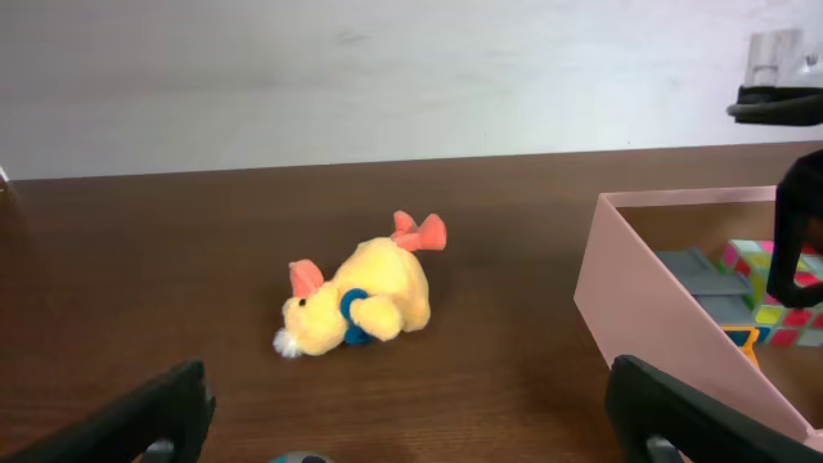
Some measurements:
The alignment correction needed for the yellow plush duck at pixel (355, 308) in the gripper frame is 4.1 centimeters to the left and 10.6 centimeters down.
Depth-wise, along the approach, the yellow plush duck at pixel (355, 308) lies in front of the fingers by 17.2 centimeters.
